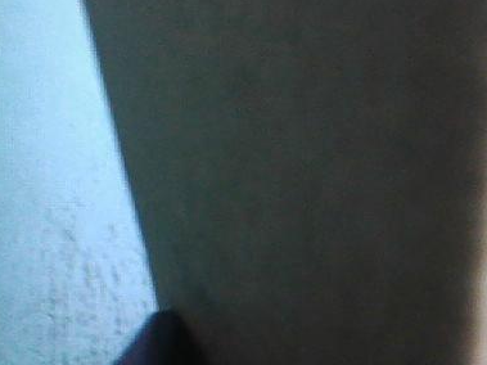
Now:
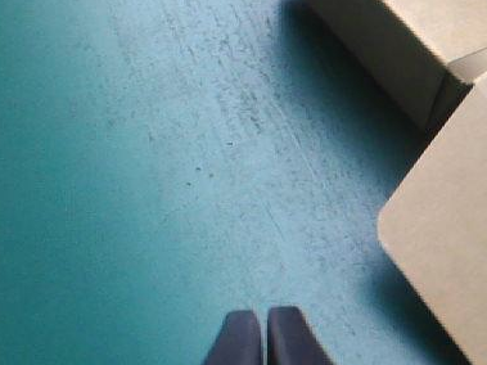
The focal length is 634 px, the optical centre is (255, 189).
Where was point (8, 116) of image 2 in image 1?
out of view
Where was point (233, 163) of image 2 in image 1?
out of view
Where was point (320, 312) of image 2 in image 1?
out of view
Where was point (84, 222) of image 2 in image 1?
out of view
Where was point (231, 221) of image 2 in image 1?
out of view
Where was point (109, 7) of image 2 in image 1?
out of view
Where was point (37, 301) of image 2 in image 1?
out of view
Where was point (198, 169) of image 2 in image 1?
out of view
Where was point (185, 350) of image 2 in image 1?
out of view
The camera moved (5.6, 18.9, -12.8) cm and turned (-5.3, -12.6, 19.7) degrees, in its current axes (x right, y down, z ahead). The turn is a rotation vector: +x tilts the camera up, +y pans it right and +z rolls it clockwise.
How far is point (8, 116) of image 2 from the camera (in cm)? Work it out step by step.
Same point in image 1: out of view, so can't triangulate
Estimated depth ≈ 48.1 cm
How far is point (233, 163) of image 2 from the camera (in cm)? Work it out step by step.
Same point in image 1: out of view, so can't triangulate
Estimated depth ≈ 45.1 cm
